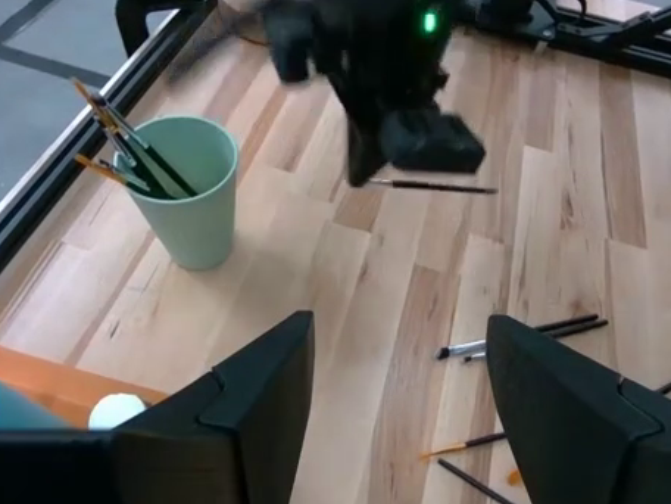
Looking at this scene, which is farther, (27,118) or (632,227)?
(27,118)

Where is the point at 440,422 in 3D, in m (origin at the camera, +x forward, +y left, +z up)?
(0.349, -0.079, -0.127)

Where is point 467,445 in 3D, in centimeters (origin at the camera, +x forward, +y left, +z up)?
(33.9, -9.6, -14.1)

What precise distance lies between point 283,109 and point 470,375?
1.102ft

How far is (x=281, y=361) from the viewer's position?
79mm

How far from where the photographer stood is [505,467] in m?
0.334

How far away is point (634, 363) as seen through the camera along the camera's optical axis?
15.14 inches

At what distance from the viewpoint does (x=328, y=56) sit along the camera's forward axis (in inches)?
10.74

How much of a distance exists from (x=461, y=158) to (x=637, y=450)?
0.734 ft

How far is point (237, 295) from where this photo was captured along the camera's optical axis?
15.57 inches

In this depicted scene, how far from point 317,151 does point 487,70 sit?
0.264 metres

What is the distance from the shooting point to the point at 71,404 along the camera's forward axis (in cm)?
31.3

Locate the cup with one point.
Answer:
(189, 190)

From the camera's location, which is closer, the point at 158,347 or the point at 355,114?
the point at 355,114

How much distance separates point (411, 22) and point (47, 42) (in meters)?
2.114

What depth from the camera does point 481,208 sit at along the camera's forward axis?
1.530ft

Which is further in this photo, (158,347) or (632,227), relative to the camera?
(632,227)

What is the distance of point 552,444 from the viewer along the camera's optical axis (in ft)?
0.245
